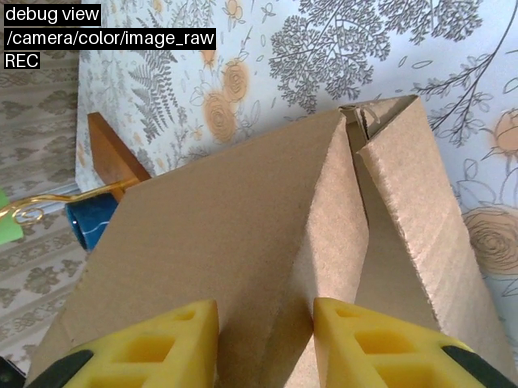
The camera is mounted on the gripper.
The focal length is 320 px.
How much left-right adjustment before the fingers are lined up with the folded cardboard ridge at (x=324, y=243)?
That's 2.1 cm right.
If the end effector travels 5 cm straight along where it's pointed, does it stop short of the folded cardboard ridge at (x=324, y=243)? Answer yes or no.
no
